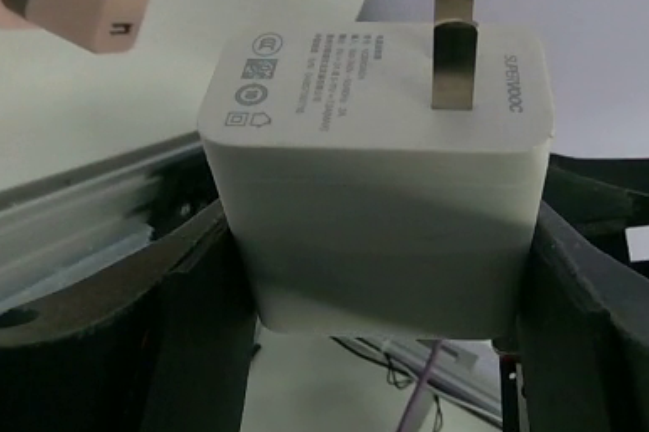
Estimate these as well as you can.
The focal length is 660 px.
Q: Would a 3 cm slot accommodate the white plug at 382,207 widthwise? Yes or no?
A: no
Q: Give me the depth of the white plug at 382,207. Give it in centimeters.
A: 10.4 cm
